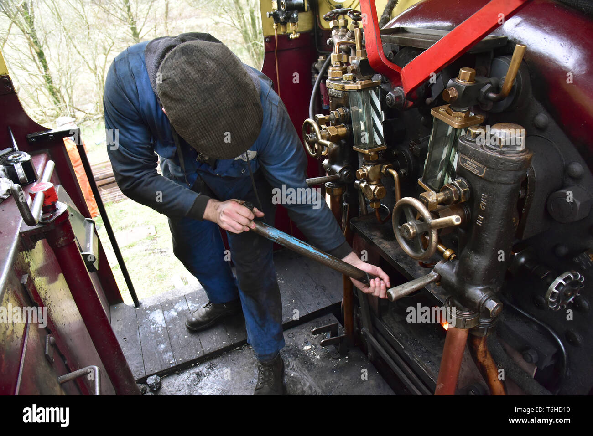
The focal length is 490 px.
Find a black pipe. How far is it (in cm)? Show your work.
Pixel: (106, 221)
Edge pixels: (79, 130), (136, 306)
Size in pixels = √((136 - 79)² + (306 - 130)²) = 185 px
True size ≈ 74.2 cm
Distance = focal length × true size / size in pixels = 490 × 74.2 / 185 = 196.5 cm
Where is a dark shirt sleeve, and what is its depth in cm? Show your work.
Pixel: (294, 176)
Edge pixels: (269, 120), (339, 258)
Size in pixels = √((339 - 269)² + (258 - 120)²) = 155 px
True size ≈ 46.8 cm
Distance = focal length × true size / size in pixels = 490 × 46.8 / 155 = 147.9 cm
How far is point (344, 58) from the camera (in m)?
1.42
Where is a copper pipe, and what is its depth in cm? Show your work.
Pixel: (451, 361)
Edge pixels: (444, 394), (458, 329)
Size in pixels = √((458 - 444)² + (394 - 329)²) = 66 px
True size ≈ 16.4 cm
Distance = focal length × true size / size in pixels = 490 × 16.4 / 66 = 121.8 cm
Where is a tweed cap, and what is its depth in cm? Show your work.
Pixel: (210, 99)
Edge pixels: (178, 45), (243, 152)
Size in pixels = √((243 - 178)² + (152 - 45)²) = 125 px
True size ≈ 29.4 cm
Distance = focal length × true size / size in pixels = 490 × 29.4 / 125 = 115.2 cm
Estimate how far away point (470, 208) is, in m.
1.08
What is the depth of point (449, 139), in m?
1.18
